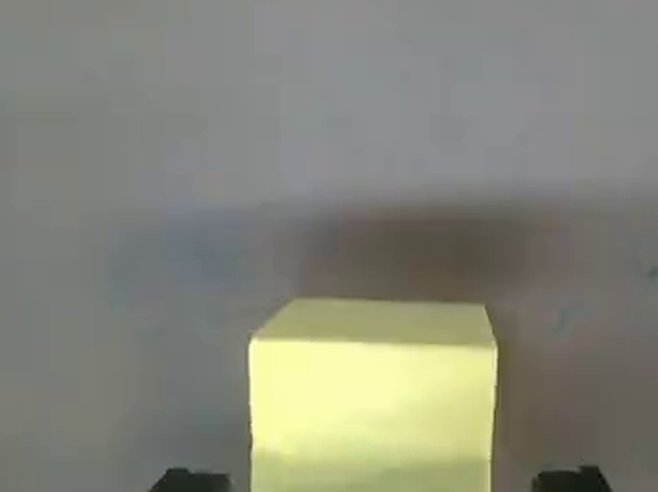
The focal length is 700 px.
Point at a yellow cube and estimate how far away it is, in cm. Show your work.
Location: (372, 393)
Opposite edges: (252, 433), (492, 440)
Apparent size = sqrt((492 - 252)^2 + (440 - 433)^2) = 240 px
Actual size ≈ 5.9 cm
Depth = focal length * actual size / apparent size = 700 * 5.9 / 240 = 17.2 cm
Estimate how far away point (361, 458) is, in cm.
17.1
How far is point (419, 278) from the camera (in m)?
0.228
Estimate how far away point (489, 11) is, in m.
0.218
